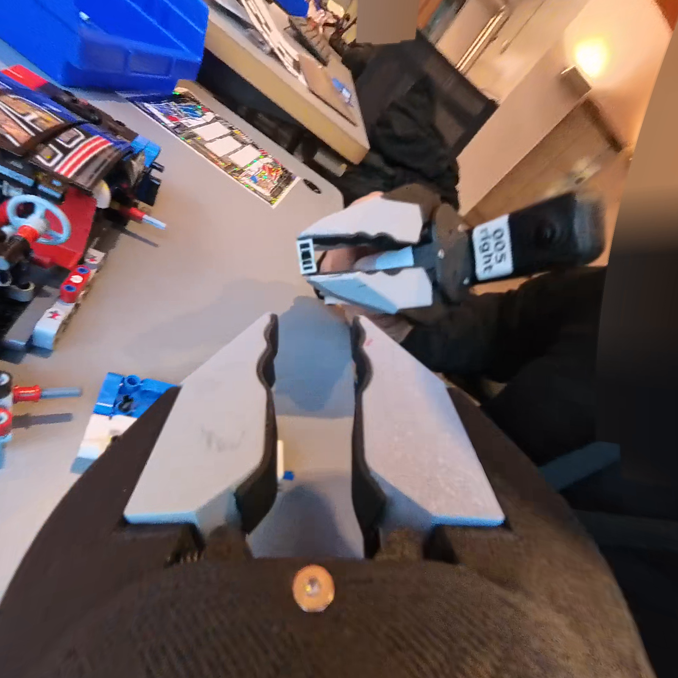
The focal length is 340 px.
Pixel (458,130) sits 52.9 inches from the camera.
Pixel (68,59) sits 11.5 inches from the camera.
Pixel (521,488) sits 2.7 inches from the camera.
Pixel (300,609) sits 1.8 inches from the camera.
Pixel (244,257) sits 12.6 inches from the camera.
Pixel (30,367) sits 6.0 inches from the camera.
